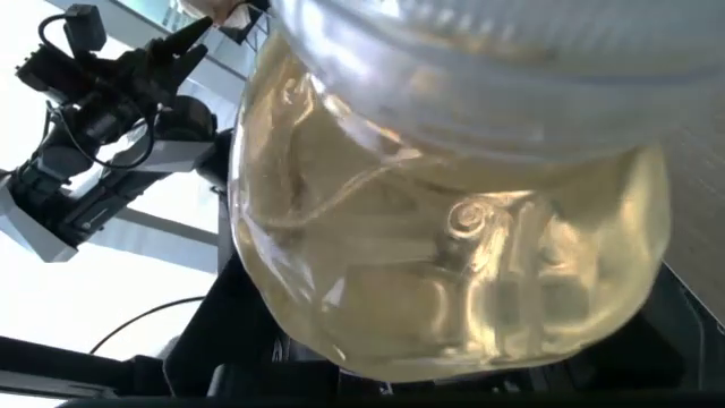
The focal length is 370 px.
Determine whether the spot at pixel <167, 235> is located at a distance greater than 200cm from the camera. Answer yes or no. No.
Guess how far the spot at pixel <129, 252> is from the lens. The camera is 159.5cm from the spot at pixel <129, 252>.
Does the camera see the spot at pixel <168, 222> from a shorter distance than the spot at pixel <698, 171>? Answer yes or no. No.
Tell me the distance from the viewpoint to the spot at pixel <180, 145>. It's roughly 51.2cm from the lens.
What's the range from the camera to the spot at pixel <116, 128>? It's roughly 46.3cm from the lens.
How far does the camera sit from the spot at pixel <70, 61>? About 42.4cm from the camera.
